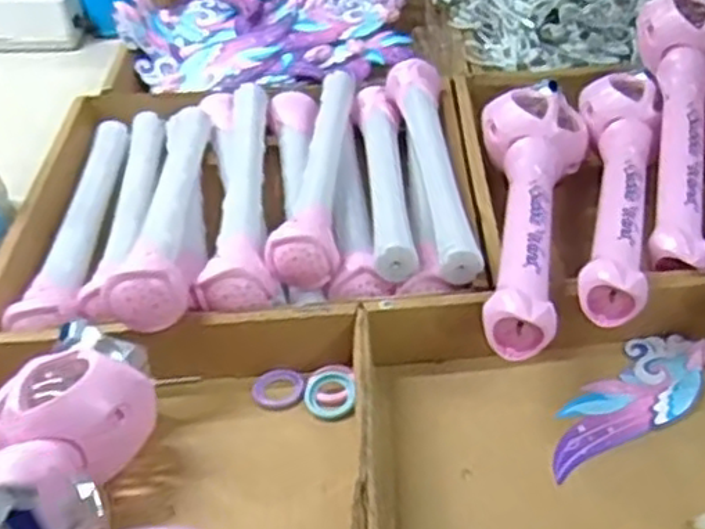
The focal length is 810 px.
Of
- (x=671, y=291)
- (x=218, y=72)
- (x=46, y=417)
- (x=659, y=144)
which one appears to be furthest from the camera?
(x=218, y=72)

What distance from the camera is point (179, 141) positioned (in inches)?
31.22

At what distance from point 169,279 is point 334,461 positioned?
0.17 meters

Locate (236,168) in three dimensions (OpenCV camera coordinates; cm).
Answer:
(-9.9, -8.5, 76.6)

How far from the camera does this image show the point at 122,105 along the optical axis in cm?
90.4

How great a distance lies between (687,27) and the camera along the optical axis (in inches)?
29.15

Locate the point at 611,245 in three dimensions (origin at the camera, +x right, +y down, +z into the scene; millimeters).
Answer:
(193, -14, 579)

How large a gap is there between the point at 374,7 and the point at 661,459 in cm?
67.2

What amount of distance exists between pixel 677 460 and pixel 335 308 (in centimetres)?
27.1

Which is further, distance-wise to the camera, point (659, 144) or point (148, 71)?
point (148, 71)

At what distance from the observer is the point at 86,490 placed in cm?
32.4

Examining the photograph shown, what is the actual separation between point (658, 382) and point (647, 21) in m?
0.38

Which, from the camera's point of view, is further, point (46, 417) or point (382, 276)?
point (382, 276)

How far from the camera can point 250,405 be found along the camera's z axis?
24.28 inches

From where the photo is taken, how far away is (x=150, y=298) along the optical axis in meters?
0.58

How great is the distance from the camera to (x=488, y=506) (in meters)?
0.52

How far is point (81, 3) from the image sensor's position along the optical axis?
3.577 ft

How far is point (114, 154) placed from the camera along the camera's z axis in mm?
844

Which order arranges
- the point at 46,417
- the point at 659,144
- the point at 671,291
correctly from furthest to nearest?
the point at 659,144
the point at 671,291
the point at 46,417

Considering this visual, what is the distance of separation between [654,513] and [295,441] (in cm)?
25.2

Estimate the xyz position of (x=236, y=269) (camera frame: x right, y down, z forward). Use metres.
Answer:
(-0.082, 0.005, 0.630)

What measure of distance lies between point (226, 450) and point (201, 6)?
62.9 centimetres

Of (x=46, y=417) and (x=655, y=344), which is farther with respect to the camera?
(x=655, y=344)
